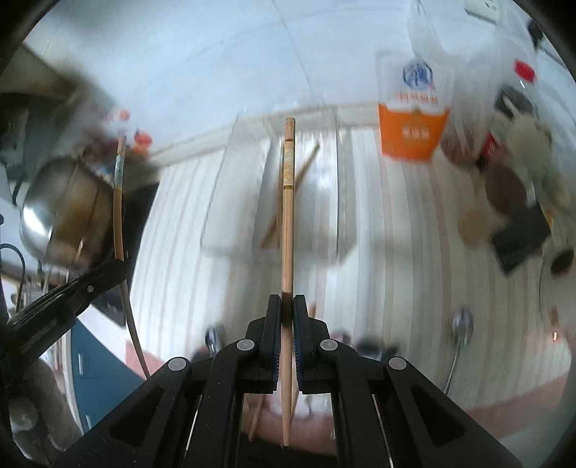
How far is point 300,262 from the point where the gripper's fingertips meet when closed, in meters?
0.182

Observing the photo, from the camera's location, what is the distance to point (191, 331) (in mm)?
329

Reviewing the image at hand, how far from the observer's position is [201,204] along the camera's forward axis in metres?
0.412

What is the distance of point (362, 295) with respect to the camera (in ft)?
0.886

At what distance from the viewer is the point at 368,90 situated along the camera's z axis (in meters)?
0.283

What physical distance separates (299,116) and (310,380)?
0.397 meters

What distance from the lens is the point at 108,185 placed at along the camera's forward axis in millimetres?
444

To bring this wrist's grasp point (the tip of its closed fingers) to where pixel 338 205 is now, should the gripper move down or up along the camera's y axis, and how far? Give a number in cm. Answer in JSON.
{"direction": "up", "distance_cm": 9.1}

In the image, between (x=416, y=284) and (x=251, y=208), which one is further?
(x=251, y=208)

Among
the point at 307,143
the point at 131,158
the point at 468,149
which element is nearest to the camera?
the point at 468,149

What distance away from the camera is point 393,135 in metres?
0.269

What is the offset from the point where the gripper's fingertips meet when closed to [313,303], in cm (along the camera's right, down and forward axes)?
(2.8, 4.4, 15.8)

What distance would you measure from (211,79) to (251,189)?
21.6 cm

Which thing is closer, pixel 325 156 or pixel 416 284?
pixel 416 284

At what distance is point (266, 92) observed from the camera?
31.8cm

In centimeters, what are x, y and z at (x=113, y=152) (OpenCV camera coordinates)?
(-52.8, -26.7, 47.1)

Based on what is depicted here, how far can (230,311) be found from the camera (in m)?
0.319

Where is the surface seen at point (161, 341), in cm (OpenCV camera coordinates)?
(-24.4, 18.6, 34.4)

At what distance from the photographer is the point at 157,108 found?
1.137 feet

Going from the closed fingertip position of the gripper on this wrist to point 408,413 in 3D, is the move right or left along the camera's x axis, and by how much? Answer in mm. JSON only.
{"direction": "right", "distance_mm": 32}

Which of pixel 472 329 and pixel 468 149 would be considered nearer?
pixel 472 329

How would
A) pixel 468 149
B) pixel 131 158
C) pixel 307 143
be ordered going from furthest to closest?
pixel 131 158 > pixel 307 143 > pixel 468 149

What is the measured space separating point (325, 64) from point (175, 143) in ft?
1.286

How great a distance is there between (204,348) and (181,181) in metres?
0.366

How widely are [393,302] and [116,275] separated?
0.940 ft

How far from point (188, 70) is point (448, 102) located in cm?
39.8

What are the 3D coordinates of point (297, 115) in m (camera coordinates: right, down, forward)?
(0.012, -0.226, 0.354)
